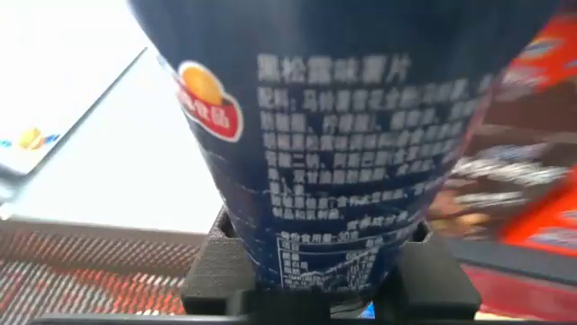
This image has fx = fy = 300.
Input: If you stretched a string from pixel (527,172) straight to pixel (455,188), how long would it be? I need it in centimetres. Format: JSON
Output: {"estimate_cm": 4.3}
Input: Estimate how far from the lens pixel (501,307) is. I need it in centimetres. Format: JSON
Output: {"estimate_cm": 26.9}
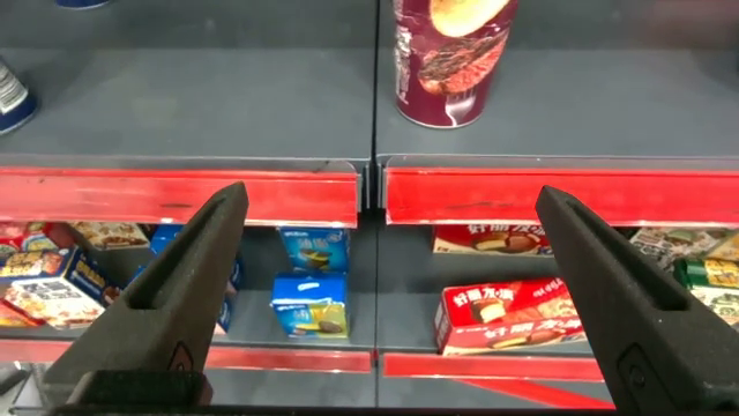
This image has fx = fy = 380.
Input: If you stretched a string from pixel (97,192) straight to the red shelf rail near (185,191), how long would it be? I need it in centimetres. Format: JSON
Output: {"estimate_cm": 6.6}
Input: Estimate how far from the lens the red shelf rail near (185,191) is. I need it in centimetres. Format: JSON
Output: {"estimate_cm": 26.1}
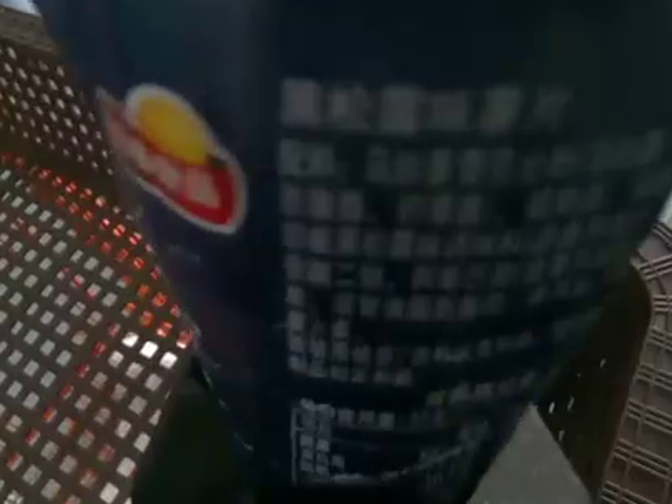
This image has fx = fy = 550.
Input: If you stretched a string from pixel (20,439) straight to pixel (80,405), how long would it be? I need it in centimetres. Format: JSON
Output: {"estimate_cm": 2.9}
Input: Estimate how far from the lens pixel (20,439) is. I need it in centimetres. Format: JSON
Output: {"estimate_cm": 22.1}
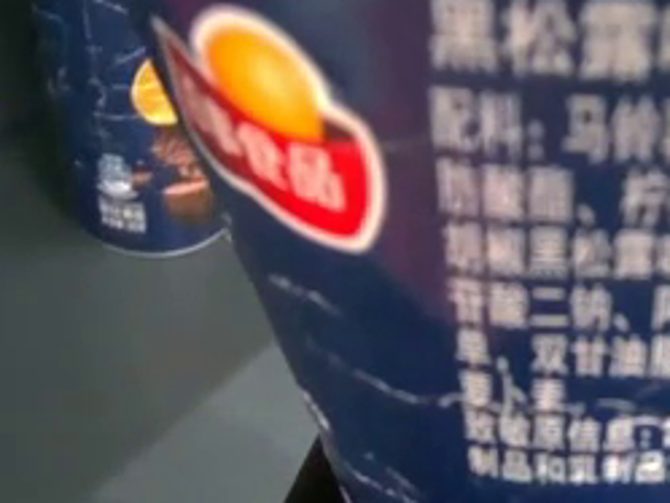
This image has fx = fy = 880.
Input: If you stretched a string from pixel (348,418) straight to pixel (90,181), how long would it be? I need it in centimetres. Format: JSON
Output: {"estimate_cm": 31.9}
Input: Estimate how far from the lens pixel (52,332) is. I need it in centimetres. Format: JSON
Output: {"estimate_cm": 34.4}
